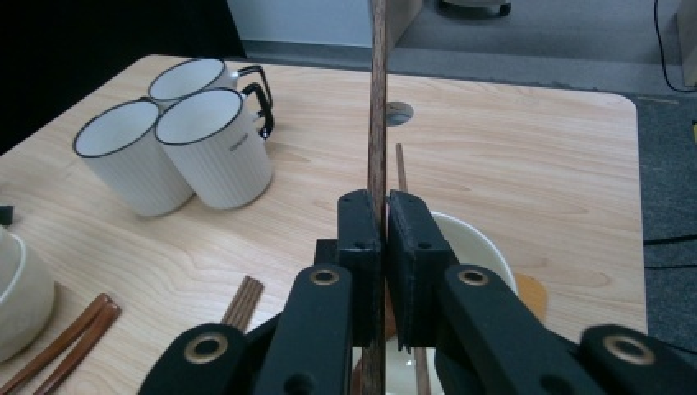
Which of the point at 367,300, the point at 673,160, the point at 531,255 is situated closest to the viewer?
the point at 367,300

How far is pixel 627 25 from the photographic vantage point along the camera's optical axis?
1.528 m

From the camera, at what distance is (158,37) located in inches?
61.50

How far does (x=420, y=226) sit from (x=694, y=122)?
1516mm

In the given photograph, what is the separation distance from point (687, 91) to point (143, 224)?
5.458 ft

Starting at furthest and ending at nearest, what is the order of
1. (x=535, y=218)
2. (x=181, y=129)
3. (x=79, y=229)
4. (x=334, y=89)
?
(x=334, y=89) → (x=79, y=229) → (x=181, y=129) → (x=535, y=218)

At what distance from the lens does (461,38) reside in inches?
66.82

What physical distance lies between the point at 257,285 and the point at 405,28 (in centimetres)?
183.1

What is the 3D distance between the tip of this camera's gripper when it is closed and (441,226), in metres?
0.143

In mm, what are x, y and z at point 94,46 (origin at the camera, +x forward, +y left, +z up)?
(1358, 969, 576)

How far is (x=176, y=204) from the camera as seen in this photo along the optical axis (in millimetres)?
388

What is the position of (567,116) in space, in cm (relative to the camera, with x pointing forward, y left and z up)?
(38.3, -23.8, 8.8)

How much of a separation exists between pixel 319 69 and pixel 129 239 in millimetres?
345

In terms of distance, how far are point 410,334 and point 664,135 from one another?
4.726 ft

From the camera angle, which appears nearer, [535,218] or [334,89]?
[535,218]

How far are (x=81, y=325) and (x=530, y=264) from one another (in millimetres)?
383

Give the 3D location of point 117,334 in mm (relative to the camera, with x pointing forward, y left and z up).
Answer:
(304, 197, -118)

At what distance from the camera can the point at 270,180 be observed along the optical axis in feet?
1.307

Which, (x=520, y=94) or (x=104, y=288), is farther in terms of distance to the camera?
(x=520, y=94)

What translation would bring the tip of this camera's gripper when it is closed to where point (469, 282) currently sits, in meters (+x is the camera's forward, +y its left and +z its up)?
(-0.044, -0.014, -0.010)

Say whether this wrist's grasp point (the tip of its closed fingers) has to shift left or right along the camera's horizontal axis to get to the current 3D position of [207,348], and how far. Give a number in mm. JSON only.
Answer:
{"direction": "left", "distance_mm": 31}

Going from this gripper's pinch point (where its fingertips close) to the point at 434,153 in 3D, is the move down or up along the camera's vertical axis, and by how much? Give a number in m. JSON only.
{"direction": "up", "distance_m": 0.053}

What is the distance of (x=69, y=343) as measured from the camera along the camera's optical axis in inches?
11.93

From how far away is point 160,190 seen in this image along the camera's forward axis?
365 millimetres

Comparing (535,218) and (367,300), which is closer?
(367,300)

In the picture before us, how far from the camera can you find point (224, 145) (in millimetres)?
319

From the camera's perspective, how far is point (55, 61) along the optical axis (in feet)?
4.147
